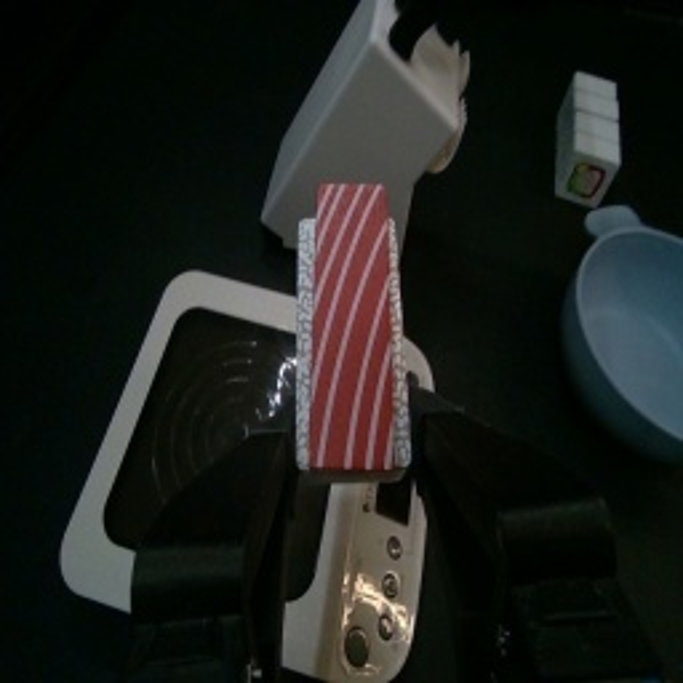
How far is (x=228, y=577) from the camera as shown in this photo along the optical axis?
0.228ft

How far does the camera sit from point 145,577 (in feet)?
0.23

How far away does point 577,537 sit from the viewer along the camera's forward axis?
7.3 centimetres

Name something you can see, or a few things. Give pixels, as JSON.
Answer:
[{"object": "salmon sushi", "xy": [356, 321]}, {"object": "white tray", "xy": [158, 441]}]
